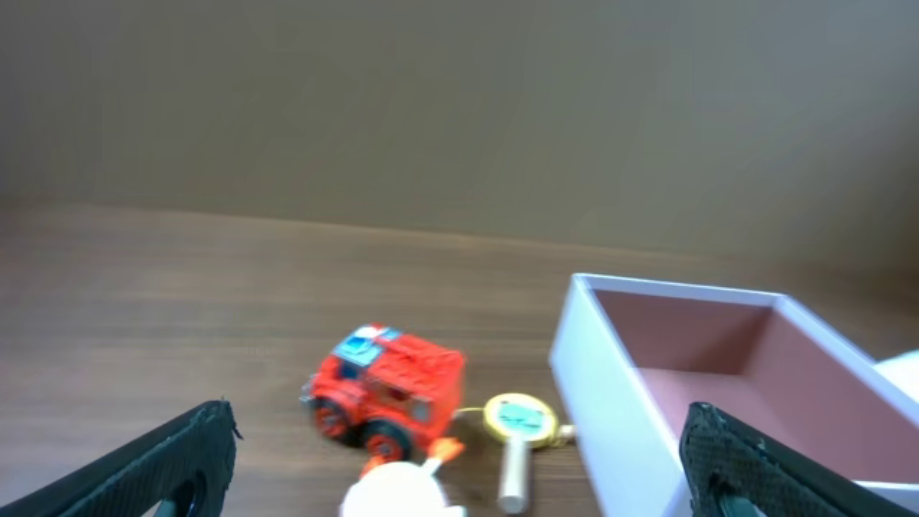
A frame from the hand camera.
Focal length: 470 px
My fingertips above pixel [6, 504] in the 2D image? Yes.
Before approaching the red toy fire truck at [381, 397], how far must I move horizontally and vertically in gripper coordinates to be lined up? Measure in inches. Left by 1.9 in, down by 5.2 in.
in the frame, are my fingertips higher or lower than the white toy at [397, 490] Higher.
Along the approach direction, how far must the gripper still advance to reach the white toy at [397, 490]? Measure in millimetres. Roughly 88 mm.
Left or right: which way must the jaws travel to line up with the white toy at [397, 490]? Left.
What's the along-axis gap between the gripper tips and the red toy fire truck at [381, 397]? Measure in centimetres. Roughly 15.3 cm.
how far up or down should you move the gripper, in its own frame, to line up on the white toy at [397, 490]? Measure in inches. Down by 5.3 in.
